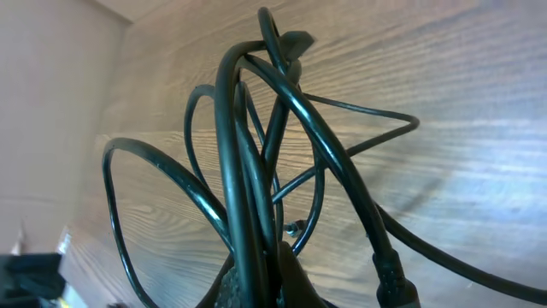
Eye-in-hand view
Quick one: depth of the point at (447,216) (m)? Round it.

0.24

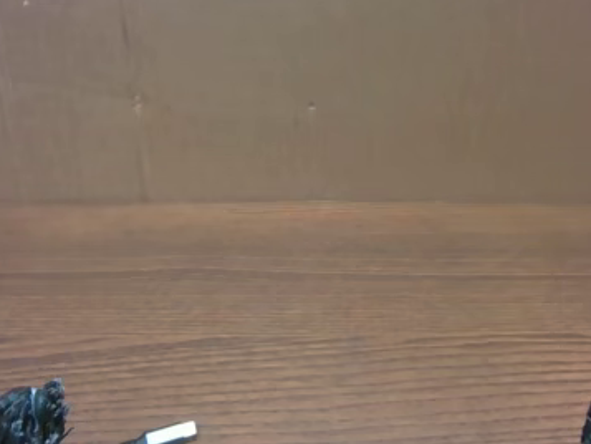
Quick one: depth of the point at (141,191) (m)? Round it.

0.64

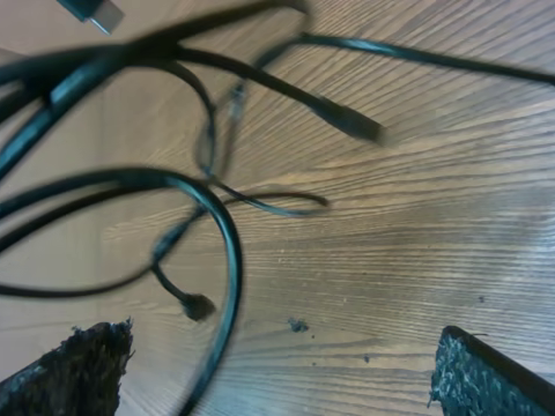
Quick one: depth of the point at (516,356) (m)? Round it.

0.24

